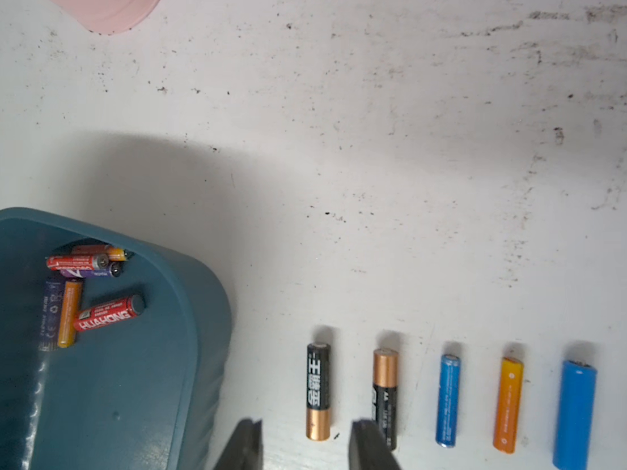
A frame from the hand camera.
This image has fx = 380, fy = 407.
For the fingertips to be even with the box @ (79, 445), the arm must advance 108 mm.
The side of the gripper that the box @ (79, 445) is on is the left.
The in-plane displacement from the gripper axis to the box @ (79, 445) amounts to 150 mm left and 157 mm down.
